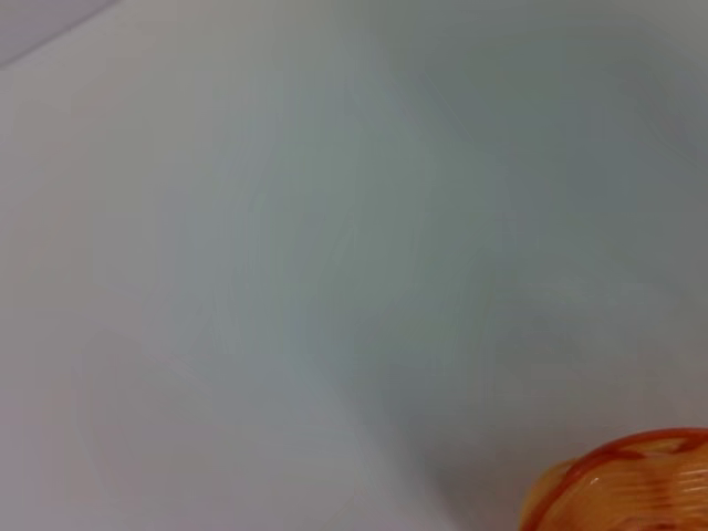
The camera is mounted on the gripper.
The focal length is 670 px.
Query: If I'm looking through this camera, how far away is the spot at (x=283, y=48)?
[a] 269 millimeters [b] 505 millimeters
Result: a
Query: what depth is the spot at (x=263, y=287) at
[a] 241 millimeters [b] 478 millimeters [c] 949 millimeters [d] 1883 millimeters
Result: a
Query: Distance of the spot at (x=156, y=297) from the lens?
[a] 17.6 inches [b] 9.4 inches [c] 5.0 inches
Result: b
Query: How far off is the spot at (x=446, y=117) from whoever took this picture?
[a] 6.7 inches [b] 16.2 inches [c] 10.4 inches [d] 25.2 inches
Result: c
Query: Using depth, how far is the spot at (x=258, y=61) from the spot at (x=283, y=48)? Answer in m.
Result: 0.012 meters
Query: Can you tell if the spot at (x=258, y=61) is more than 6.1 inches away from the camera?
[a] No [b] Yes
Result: b
